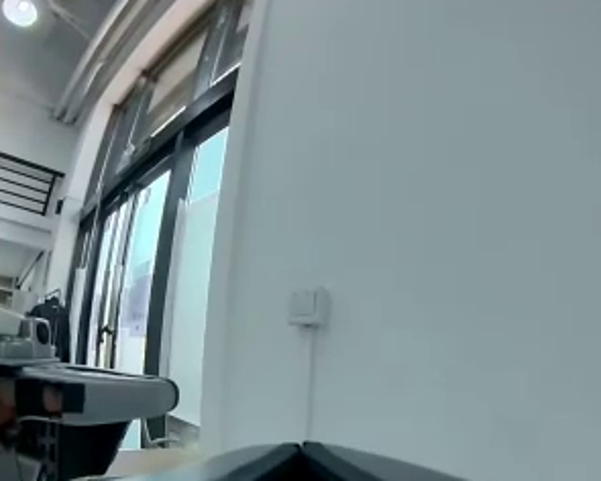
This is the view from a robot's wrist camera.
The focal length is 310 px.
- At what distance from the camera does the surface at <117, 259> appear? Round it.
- 237 cm from the camera.
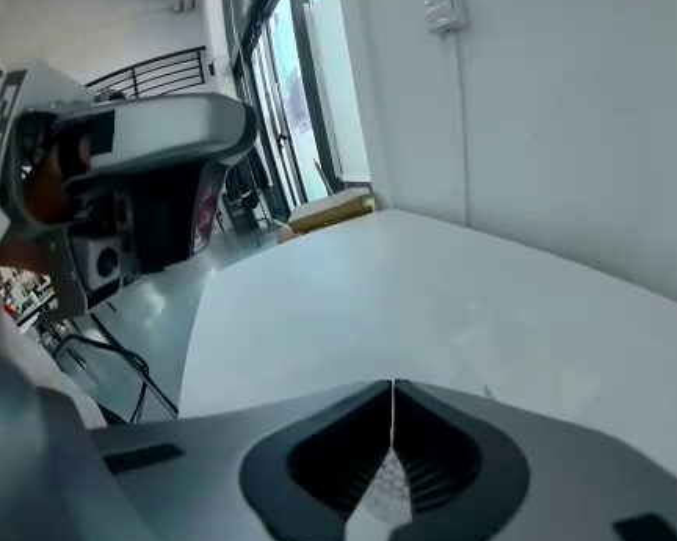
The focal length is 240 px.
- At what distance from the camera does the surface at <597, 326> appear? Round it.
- 18 cm from the camera.
